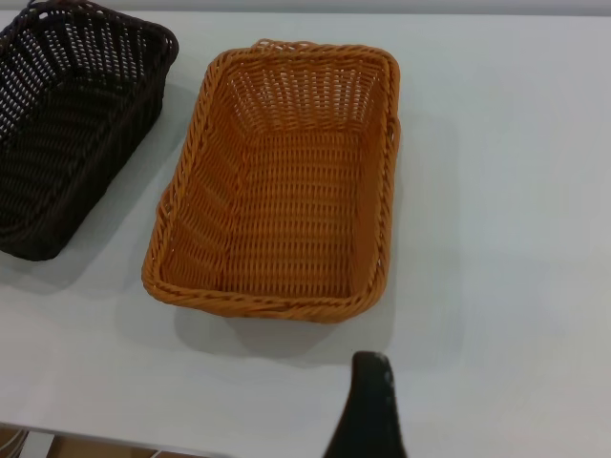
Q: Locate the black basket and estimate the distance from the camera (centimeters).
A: [67, 124], 65.1 cm
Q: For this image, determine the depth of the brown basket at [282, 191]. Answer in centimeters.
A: approximately 57.1 cm
